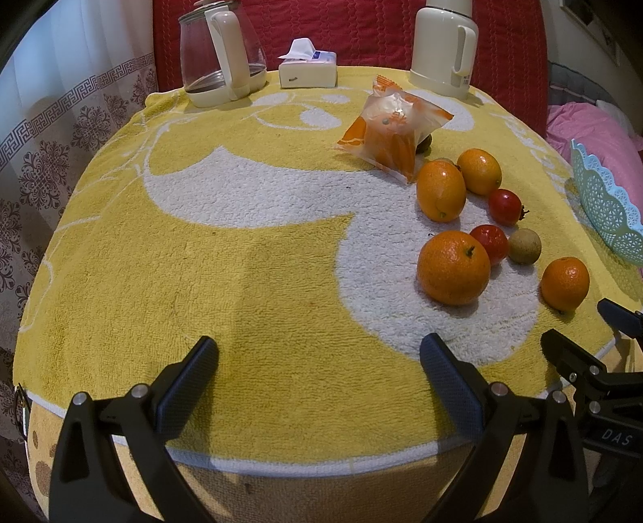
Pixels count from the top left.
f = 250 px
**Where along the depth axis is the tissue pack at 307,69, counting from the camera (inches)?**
12.3 in from the camera.

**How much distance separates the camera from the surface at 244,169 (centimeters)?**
I'd say 20.0 cm.

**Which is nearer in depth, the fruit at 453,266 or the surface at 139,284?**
Going with the fruit at 453,266.

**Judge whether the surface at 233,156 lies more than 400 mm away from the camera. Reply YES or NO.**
NO

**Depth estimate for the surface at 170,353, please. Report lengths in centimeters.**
Roughly 10.7 cm.

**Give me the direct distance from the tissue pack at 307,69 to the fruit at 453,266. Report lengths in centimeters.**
Just about 38.3 cm.

